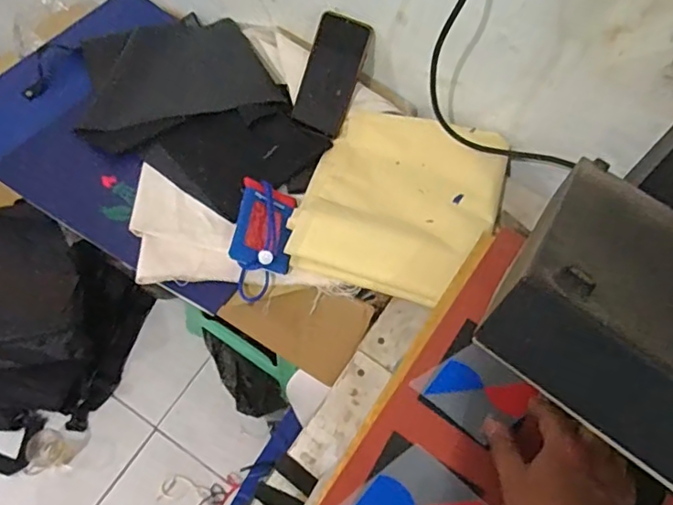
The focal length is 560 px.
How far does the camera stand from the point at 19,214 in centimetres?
128.7

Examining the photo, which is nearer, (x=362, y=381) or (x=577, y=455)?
(x=577, y=455)

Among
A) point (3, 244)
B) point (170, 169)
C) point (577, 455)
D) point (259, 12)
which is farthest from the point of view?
point (3, 244)

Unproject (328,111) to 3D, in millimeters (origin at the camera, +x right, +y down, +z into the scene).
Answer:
(-12, -206, 812)

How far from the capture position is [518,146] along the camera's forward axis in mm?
794

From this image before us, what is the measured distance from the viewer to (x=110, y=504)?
1127 millimetres

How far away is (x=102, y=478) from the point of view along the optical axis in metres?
1.140

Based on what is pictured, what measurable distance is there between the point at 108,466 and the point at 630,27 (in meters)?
1.178

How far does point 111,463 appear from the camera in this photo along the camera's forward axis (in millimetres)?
1150

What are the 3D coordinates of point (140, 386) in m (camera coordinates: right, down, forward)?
(-0.438, 0.299, 1.217)

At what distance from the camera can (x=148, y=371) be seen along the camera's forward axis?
4.043 ft

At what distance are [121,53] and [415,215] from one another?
1.808 ft

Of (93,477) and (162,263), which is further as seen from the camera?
(93,477)

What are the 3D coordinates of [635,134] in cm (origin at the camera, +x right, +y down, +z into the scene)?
(35.2, -13.9, 68.1)

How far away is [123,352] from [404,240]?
34.74 inches

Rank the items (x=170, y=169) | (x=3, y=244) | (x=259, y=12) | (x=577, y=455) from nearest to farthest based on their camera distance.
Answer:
(x=577, y=455) < (x=170, y=169) < (x=259, y=12) < (x=3, y=244)

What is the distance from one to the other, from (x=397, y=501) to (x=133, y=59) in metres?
0.764

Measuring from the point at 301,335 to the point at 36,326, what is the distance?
74.5cm

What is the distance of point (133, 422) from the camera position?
46.73 inches

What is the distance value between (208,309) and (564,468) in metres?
0.422

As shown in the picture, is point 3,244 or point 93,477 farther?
point 3,244

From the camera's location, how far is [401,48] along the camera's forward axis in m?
0.760

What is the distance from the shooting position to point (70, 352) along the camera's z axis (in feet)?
3.843
